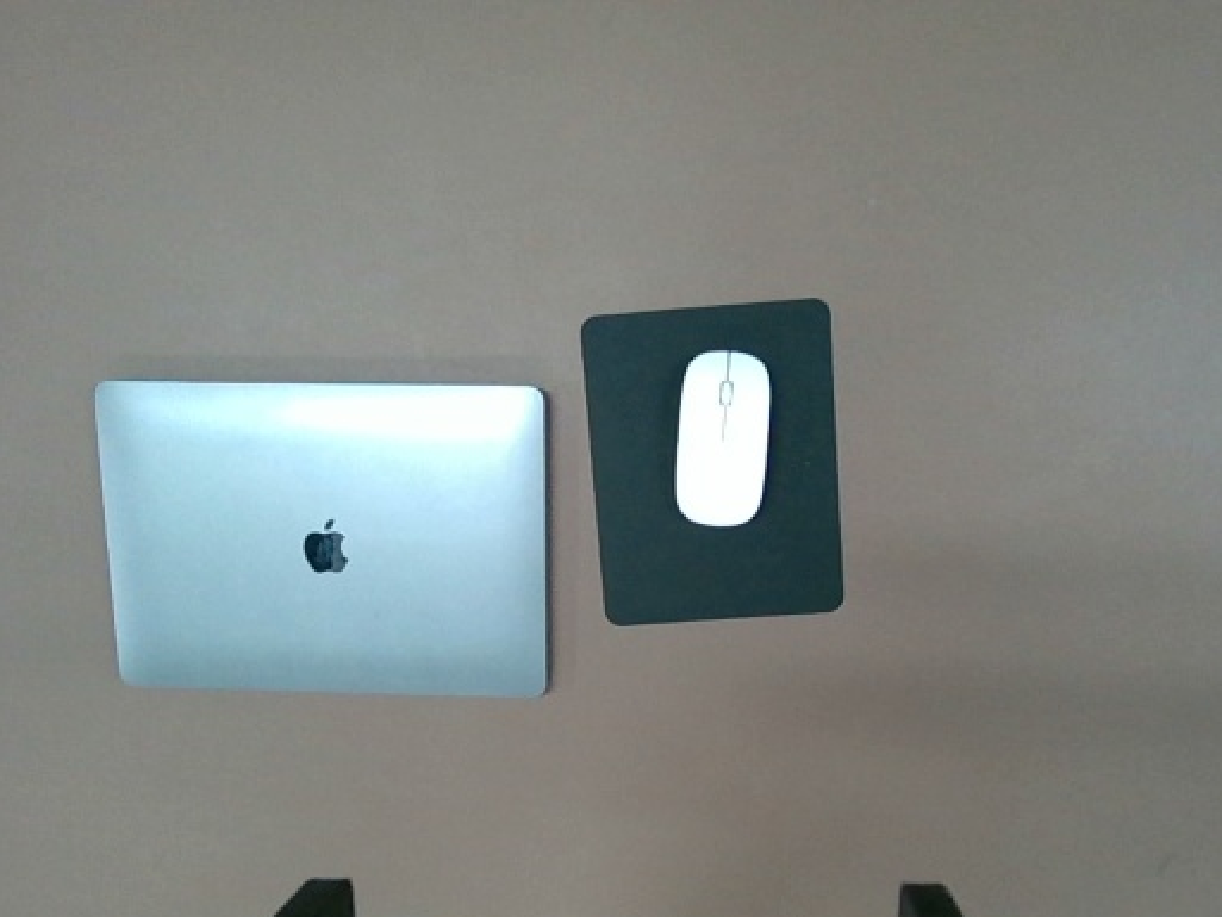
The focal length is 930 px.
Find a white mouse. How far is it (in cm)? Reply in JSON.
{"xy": [727, 387], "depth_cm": 59.0}
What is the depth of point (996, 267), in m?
0.60
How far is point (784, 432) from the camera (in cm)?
61.6
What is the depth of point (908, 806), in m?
0.66
